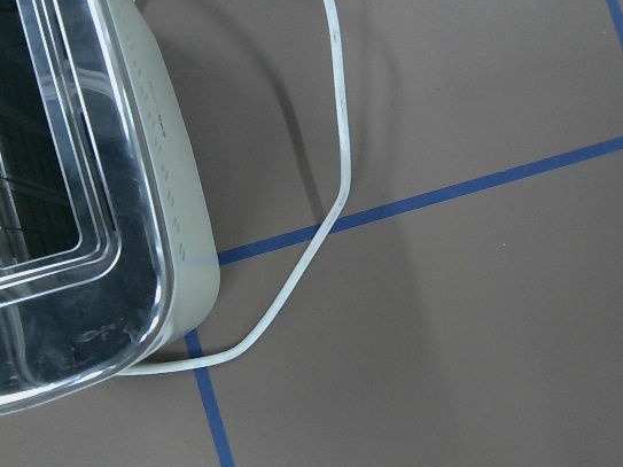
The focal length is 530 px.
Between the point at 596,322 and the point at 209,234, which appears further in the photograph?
the point at 596,322

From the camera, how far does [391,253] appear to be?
41.0 centimetres

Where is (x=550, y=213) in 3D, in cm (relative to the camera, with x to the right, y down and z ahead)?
(18.9, -1.5, 41.6)

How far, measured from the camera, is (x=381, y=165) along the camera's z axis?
1.361 feet

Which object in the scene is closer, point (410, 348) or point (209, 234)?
point (209, 234)

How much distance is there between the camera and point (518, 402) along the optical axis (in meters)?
0.404

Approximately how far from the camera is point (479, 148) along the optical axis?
1.371 feet

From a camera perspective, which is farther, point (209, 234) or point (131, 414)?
point (131, 414)

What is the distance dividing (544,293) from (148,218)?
31.5 cm

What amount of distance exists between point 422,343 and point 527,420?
100 mm

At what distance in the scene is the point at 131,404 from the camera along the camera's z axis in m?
0.396

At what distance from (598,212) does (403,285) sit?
0.551 ft

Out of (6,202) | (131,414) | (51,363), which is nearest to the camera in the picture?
(51,363)

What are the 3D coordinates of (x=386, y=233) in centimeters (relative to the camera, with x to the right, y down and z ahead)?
(5.8, 0.0, 41.1)

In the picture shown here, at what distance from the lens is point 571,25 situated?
1.403ft

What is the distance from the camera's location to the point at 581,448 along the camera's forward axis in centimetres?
40.3

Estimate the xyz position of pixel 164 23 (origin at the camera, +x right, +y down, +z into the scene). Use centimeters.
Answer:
(-11.4, -16.3, 41.8)

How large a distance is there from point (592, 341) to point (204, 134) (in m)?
0.342

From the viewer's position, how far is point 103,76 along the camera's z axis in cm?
23.1

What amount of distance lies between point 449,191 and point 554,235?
0.091 m

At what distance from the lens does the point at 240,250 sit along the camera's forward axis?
1.335 ft

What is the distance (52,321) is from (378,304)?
0.243 metres

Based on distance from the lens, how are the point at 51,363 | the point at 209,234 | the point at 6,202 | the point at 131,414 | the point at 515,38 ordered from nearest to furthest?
the point at 51,363 → the point at 6,202 → the point at 209,234 → the point at 131,414 → the point at 515,38
